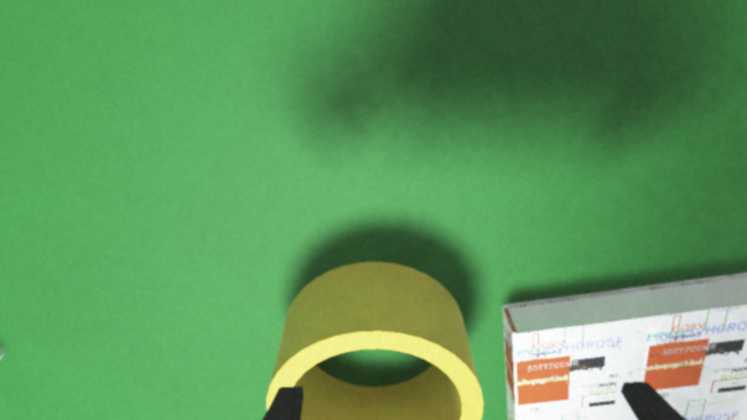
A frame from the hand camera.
[request] Left or right of the gripper: the book near (634,341)?
[reply] Right.
[request] L/R offset to the roll of tape near (384,321) from the tips?
[reply] Left: 22 mm.
[request] How much space is there between your fingertips and the spot at (11,351)?
[reply] 248 mm.
